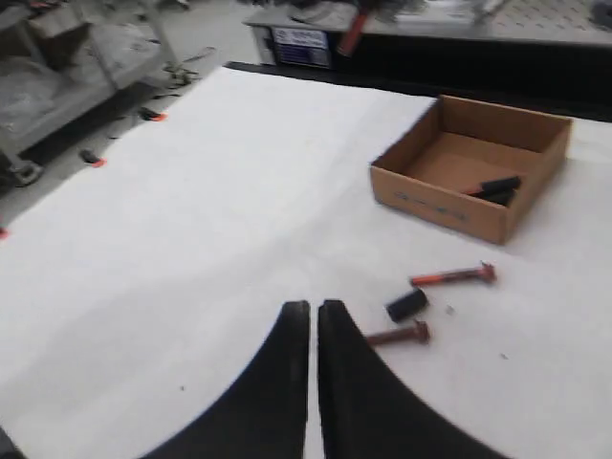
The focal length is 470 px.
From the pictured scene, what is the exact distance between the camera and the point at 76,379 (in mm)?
454

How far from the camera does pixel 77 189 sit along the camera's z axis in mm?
704

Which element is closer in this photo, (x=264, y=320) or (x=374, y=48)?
(x=264, y=320)

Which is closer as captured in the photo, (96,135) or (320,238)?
(320,238)

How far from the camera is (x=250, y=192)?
59.9cm

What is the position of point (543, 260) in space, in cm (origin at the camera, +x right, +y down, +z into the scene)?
(20.9, 4.6, 42.3)

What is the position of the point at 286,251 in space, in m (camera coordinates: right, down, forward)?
(-0.027, 0.047, 0.509)

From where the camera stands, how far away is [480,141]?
0.559 metres

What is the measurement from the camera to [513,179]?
18.54 inches

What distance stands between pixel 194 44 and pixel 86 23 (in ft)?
2.213

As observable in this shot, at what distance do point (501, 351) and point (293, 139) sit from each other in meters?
0.400

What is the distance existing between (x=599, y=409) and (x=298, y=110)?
534mm

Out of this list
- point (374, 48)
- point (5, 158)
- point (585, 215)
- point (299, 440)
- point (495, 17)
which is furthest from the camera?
point (5, 158)

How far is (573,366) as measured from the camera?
35.3 cm

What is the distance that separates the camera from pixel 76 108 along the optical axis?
2.217m

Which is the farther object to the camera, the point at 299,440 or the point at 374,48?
the point at 374,48

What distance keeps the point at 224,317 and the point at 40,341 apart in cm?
20.6

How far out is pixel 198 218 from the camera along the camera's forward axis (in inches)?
23.15

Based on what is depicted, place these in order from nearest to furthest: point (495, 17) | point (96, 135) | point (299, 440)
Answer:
1. point (299, 440)
2. point (495, 17)
3. point (96, 135)

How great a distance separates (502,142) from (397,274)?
0.710ft

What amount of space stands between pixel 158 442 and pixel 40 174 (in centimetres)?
217.1

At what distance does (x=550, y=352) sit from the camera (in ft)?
1.195

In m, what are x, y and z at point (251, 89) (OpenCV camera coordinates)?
(-0.101, -0.204, 0.804)
